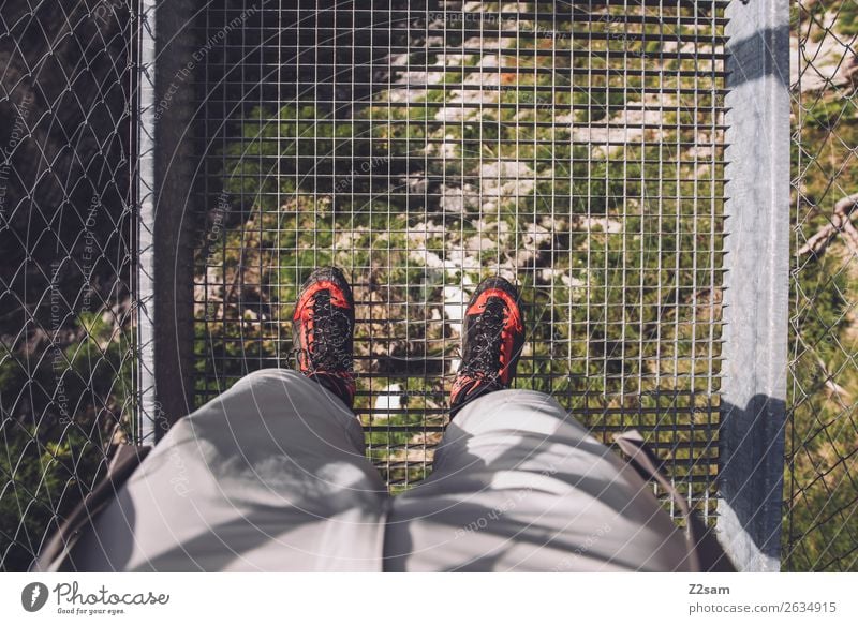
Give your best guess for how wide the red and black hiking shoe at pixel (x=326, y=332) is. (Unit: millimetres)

Approximately 99 millimetres.

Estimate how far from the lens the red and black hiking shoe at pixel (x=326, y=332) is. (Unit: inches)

38.8 inches from the camera.

